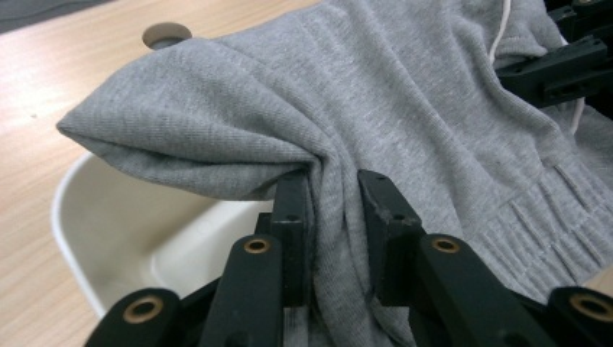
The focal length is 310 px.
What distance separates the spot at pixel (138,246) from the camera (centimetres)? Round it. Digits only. 20
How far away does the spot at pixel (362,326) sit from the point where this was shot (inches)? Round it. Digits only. 4
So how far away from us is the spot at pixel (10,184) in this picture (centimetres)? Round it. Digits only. 23
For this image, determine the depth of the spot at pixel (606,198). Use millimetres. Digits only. 145
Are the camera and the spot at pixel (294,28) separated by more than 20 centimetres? No
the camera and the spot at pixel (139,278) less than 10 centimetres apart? No
